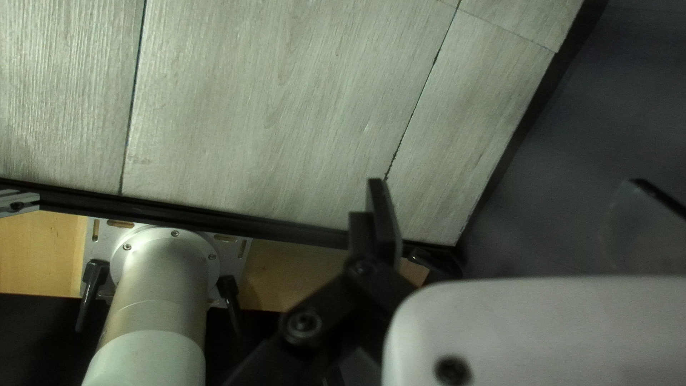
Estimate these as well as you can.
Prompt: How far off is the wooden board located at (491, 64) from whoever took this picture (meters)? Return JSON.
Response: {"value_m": 0.463}

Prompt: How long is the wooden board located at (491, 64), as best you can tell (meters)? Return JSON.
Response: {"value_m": 0.295}

